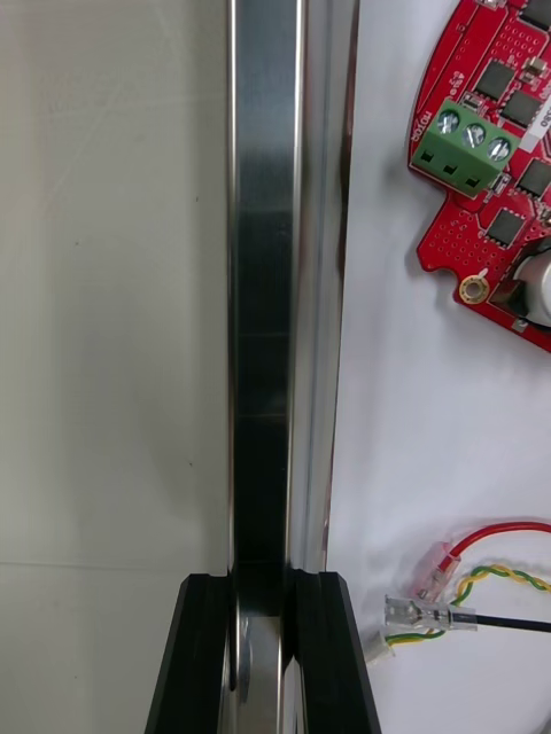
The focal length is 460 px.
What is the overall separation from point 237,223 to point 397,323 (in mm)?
47

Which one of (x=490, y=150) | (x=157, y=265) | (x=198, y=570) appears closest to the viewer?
(x=490, y=150)

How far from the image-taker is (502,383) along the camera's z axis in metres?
0.106

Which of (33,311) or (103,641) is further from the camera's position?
(103,641)

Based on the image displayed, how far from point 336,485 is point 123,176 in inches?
3.45

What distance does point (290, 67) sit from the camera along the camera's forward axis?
0.068m

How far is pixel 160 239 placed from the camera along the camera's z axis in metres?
0.100

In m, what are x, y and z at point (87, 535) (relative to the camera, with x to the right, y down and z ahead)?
(-0.048, 0.045, 0.121)

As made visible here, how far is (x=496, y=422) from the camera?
0.357 ft

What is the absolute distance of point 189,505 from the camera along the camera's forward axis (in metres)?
0.118

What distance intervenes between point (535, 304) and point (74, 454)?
0.108 metres

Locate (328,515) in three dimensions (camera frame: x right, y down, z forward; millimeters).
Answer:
(16, 38, 116)

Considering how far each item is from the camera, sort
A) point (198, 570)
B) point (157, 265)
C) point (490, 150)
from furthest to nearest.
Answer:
point (198, 570) > point (157, 265) > point (490, 150)

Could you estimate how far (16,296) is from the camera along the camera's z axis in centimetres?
10.4

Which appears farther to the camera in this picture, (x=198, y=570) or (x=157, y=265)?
(x=198, y=570)

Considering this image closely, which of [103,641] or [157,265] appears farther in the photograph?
[103,641]

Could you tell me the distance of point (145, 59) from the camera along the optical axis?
91 millimetres

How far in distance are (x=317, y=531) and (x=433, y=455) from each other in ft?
0.115

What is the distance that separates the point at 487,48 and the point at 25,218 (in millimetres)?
101

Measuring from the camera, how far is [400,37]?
0.291 ft

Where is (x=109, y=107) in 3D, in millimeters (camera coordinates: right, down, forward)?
(-32, -54, 93)

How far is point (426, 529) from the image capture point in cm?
11.7
